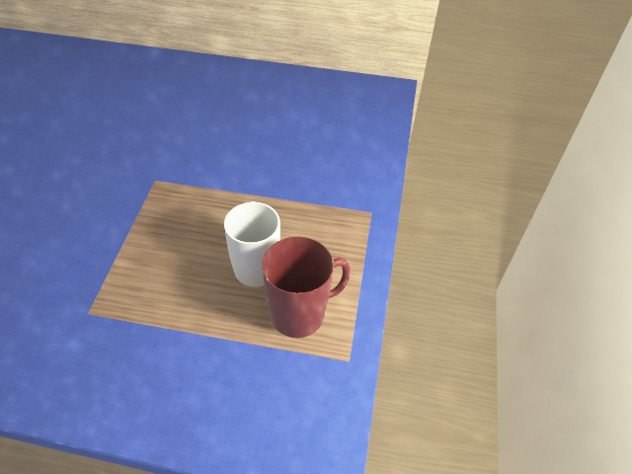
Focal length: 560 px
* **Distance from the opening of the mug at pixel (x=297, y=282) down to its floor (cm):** 11.0 centimetres
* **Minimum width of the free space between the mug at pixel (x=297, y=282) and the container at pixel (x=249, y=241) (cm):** 1.7 centimetres
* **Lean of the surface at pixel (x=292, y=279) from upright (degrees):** 5 deg
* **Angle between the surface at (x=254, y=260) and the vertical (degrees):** 1 deg
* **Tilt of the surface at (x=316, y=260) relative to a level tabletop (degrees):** 88 deg
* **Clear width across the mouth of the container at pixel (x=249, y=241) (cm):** 6.7 centimetres
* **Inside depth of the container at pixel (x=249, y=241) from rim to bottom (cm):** 9.9 centimetres
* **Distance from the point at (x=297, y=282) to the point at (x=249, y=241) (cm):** 9.6 centimetres
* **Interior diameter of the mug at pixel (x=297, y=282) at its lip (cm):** 8.3 centimetres
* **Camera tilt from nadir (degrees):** 40 deg
